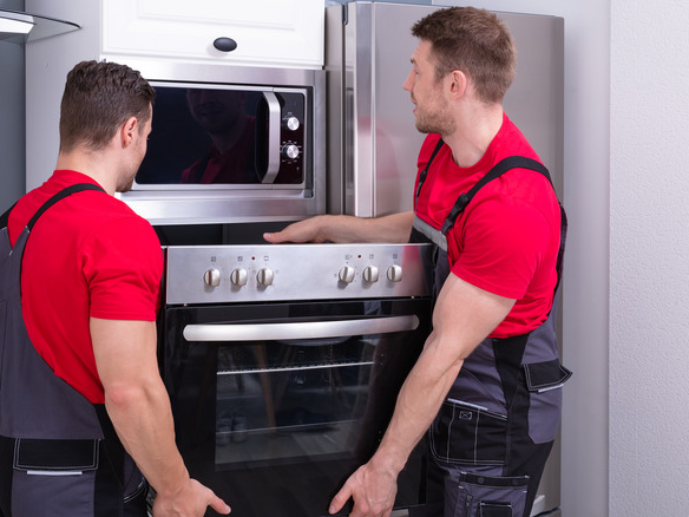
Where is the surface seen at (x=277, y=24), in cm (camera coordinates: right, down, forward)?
(-15, -54, 198)

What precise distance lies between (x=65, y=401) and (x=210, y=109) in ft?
2.86

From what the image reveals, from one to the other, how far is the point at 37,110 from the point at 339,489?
1.18 meters

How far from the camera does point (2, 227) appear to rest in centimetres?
130

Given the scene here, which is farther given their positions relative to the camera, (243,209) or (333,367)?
(243,209)

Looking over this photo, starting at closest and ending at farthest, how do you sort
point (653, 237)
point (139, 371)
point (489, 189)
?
point (139, 371) → point (489, 189) → point (653, 237)

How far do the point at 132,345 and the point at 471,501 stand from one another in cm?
72

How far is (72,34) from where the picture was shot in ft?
6.31

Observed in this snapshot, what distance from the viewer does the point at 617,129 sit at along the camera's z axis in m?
1.94

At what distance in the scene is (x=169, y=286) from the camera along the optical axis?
144 cm

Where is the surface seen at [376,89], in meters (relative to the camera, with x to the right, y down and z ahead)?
(0.07, -0.39, 1.96)

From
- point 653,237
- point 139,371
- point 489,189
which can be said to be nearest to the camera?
point 139,371

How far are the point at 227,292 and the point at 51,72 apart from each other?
873 millimetres

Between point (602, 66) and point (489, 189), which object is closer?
point (489, 189)

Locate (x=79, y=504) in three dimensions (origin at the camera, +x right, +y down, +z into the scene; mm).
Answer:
(-404, 375, 1296)

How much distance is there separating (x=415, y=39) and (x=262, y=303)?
801 mm

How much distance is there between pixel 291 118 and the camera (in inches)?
79.7

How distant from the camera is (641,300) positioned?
188 centimetres

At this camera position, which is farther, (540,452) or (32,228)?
(540,452)

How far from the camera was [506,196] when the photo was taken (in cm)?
143

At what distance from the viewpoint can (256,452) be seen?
61.4 inches

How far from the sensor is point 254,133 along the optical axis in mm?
2007

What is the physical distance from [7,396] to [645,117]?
4.58 feet
